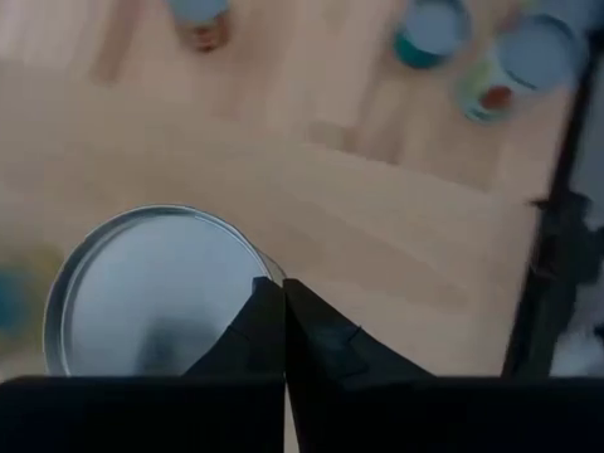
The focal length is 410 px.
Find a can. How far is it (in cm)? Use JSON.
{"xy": [434, 32], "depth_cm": 38.7}
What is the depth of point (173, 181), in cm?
25.9
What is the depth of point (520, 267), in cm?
25.2
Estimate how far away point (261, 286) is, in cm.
9.9
